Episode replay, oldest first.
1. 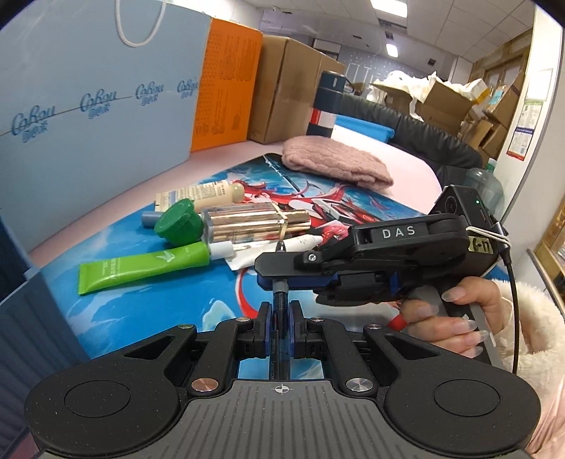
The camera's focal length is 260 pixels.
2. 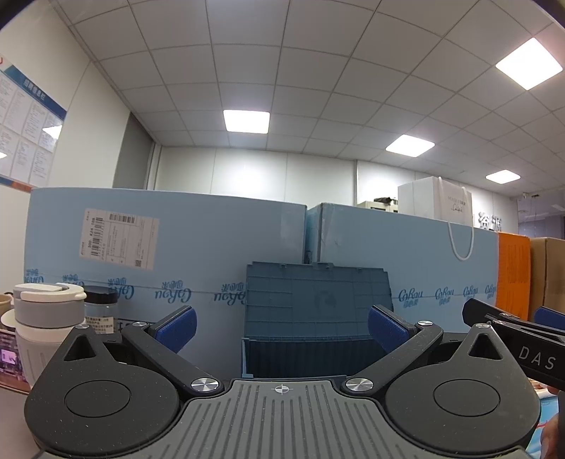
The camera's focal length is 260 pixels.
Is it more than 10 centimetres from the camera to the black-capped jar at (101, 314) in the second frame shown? Yes.
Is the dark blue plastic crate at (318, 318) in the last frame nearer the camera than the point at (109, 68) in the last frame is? Yes.
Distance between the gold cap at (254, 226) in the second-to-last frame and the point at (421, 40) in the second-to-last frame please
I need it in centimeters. Roughly 541 centimetres.
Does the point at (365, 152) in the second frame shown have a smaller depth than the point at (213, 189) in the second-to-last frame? No.
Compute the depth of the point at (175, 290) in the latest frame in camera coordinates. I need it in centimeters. Roughly 34 centimetres.
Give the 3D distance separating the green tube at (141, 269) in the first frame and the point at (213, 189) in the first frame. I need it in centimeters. Roughly 14 centimetres.
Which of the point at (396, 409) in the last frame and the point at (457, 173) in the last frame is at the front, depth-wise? The point at (396, 409) in the last frame.
